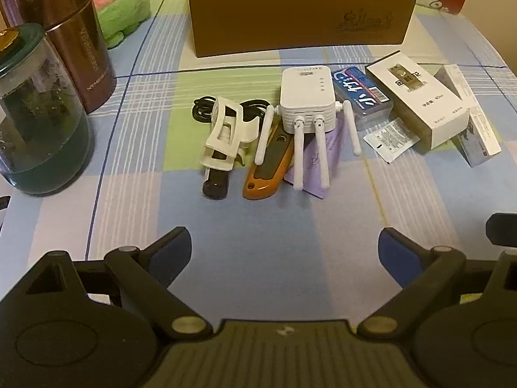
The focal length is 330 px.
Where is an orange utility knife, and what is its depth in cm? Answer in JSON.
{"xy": [263, 179], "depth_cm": 30.5}
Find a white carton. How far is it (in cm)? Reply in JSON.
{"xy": [424, 103], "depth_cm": 34.1}
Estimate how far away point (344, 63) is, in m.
0.46
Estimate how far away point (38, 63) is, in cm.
21.7
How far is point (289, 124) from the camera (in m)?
0.33
